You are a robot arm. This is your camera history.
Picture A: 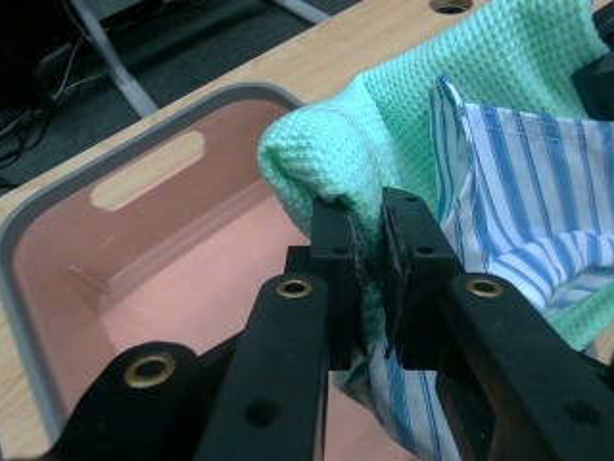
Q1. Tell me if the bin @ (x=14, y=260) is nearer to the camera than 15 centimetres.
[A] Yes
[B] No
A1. [B] No

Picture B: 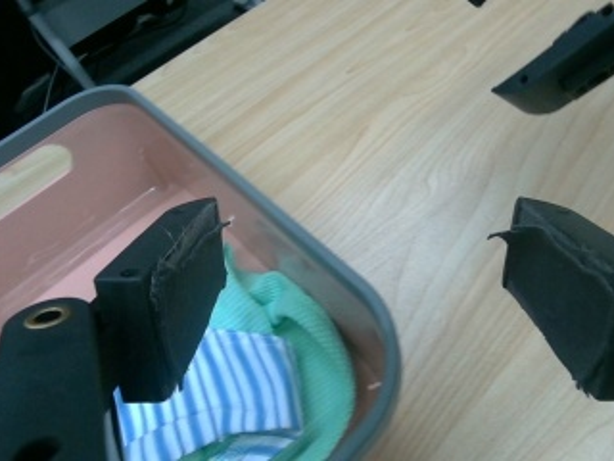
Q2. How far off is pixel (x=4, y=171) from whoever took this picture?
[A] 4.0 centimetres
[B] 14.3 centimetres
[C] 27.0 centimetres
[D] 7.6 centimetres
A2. [C] 27.0 centimetres

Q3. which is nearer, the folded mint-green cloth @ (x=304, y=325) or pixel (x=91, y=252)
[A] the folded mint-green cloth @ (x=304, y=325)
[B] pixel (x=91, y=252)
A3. [A] the folded mint-green cloth @ (x=304, y=325)

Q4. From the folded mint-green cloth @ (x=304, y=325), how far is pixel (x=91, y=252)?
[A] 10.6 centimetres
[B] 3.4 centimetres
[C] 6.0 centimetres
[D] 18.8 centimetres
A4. [D] 18.8 centimetres

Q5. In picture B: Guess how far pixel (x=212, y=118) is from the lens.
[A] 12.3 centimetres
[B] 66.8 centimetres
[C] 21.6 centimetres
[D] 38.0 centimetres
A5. [D] 38.0 centimetres

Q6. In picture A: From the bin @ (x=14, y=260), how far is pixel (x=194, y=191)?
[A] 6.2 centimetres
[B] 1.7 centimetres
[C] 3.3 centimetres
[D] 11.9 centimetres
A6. [D] 11.9 centimetres

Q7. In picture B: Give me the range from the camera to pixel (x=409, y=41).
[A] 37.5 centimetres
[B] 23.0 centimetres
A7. [A] 37.5 centimetres

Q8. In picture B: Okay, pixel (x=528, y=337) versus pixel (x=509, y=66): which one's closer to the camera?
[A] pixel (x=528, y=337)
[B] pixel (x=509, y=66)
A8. [A] pixel (x=528, y=337)

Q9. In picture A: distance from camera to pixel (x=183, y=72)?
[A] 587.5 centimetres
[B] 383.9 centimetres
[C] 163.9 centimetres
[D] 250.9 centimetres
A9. [C] 163.9 centimetres

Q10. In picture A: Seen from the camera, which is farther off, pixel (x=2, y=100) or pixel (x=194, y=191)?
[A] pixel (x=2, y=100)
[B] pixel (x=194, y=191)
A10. [A] pixel (x=2, y=100)

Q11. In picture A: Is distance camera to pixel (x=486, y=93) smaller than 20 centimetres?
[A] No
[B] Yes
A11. [B] Yes

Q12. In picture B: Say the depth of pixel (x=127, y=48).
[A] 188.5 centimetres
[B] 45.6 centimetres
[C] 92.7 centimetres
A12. [A] 188.5 centimetres

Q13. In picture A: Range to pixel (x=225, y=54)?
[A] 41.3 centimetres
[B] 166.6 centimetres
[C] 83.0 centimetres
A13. [B] 166.6 centimetres

